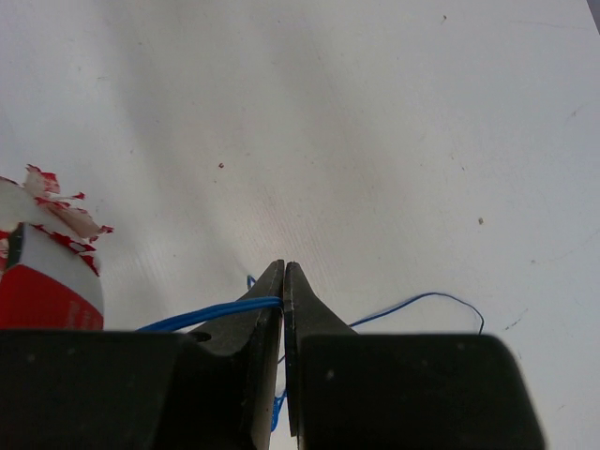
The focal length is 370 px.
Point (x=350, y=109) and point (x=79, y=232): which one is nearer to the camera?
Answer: point (x=79, y=232)
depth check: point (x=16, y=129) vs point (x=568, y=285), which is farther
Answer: point (x=568, y=285)
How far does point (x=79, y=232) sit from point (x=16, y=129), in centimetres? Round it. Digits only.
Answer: 28
